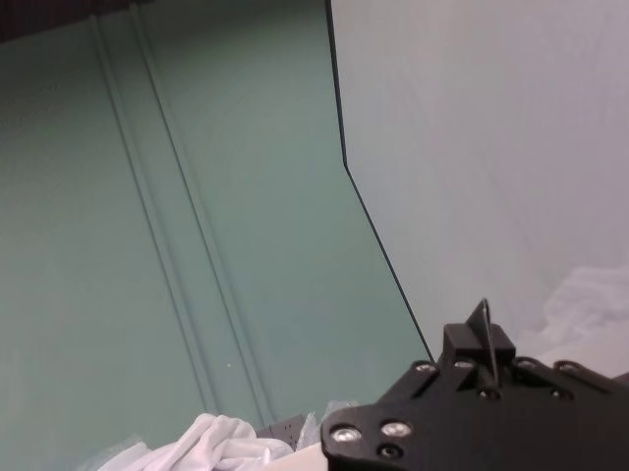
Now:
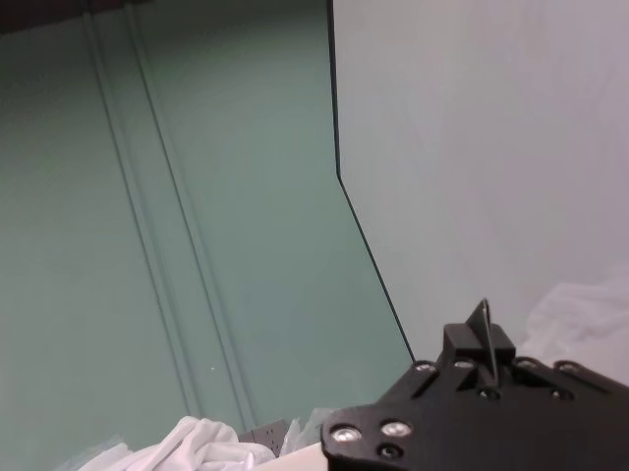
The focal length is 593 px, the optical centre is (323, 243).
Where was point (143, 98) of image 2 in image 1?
[151, 98]
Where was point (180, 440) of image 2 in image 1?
[197, 437]
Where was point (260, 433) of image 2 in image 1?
[278, 428]
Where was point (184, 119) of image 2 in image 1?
[192, 117]
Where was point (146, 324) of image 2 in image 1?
[161, 323]
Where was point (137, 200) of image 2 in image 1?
[148, 200]
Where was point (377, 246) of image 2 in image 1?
[386, 235]
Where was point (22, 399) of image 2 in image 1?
[41, 401]
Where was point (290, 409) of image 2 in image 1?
[308, 402]
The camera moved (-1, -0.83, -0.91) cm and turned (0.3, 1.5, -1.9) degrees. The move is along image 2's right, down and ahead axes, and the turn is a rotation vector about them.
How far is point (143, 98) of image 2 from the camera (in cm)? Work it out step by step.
Match in image 1: (151, 98)
Lens distortion: small
With the camera's turn undone = (151, 98) rotated by (-0.3, -1.5, 1.9) degrees = (139, 94)
Parallax in x = 139 - 143 = -4 px, too small to triangulate
Depth by eye ~ 168.3 cm
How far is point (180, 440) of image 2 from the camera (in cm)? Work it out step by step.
Match in image 1: (197, 437)
Lens distortion: small
With the camera's turn undone = (197, 437) rotated by (-0.3, -1.5, 1.9) degrees = (174, 437)
Parallax in x = 174 - 180 = -6 px, too small to triangulate
Depth by eye ~ 116.7 cm
